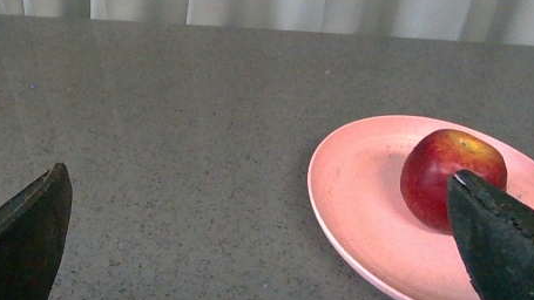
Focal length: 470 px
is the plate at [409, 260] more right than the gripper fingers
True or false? true
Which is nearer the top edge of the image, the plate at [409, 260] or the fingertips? The fingertips are nearer the top of the image than the plate at [409, 260].
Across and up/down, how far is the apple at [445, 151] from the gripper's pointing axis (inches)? In the gripper's frame, pointing the fingers straight at the apple at [445, 151] calls for a shift of 6.9 in to the right and 6.3 in down.
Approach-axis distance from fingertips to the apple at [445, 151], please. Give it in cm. Roughly 21.4 cm.
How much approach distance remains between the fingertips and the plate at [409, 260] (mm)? Still 169 mm.
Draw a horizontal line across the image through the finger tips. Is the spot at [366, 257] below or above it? The spot at [366, 257] appears below the finger tips in the image.
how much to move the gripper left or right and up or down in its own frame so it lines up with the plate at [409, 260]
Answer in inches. The in-plane displacement from the gripper axis to the plate at [409, 260] amounts to 5.7 in to the right and 9.1 in down.
